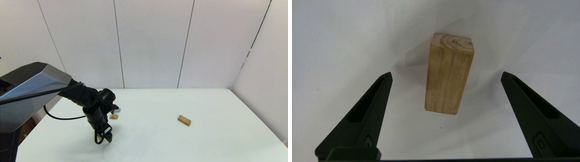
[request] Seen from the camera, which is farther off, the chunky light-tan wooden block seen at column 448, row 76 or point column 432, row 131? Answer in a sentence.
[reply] Point column 432, row 131 is further.
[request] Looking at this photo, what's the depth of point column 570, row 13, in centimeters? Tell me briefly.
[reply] Depth: 10.1 centimetres.
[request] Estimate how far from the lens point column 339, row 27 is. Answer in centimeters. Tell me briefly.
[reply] Roughly 12.0 centimetres from the viewpoint.
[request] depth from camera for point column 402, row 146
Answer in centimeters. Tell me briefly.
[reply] About 21.6 centimetres.
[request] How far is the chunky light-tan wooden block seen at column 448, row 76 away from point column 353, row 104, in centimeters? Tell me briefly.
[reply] Roughly 13.2 centimetres.
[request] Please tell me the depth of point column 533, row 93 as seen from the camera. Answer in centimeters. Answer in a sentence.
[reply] The camera is 9.3 centimetres from point column 533, row 93.
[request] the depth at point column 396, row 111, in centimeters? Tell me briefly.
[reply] About 17.4 centimetres from the camera.
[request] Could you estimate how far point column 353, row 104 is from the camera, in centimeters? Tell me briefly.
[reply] Close to 17.3 centimetres.
